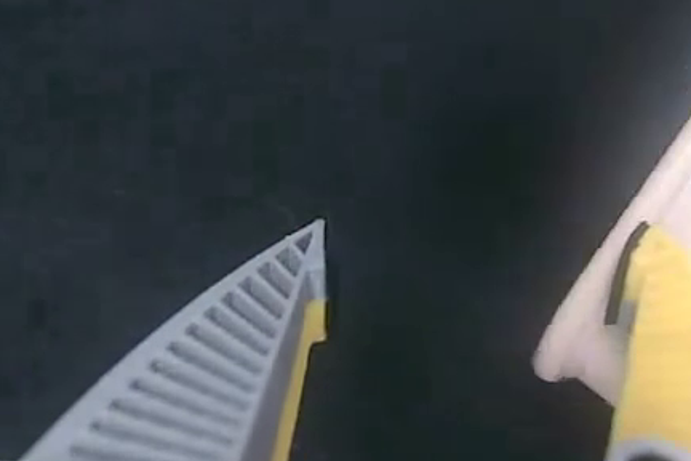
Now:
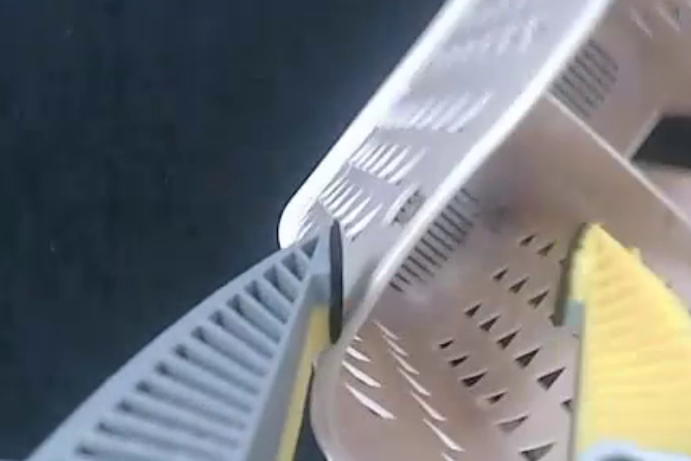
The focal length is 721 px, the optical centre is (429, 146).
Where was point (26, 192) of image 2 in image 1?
[167, 103]
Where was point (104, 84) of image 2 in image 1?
out of view
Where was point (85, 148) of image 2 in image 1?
[283, 59]
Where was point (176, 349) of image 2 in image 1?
on the gripper
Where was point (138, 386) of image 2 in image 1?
on the gripper
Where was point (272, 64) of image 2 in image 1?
[623, 15]
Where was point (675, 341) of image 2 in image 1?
on the gripper
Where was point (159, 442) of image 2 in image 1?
on the gripper
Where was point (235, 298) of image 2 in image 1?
on the gripper
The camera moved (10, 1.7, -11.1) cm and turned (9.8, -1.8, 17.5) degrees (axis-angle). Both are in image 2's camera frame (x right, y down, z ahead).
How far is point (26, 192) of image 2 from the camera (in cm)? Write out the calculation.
In image 1: (167, 103)
Lens distortion: small
Without the rotation = (167, 103) rotated by (-9.8, 1.8, -17.5) degrees = (207, 303)
Parallax in x = 207 - 26 = 181 px
Pixels from centre = 207 - 429 = -222 px
Depth = (focal length · move right - pixels from centre · move ahead) / parallax = (721 · 10 - (-222) · (-11.1)) / 181 = (7210 - 2464.2) / 181 = 4745.8 / 181 = 26.2 cm
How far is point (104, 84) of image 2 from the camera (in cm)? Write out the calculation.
In image 1: out of view, so can't triangulate
Estimated depth ≈ 26.8 cm
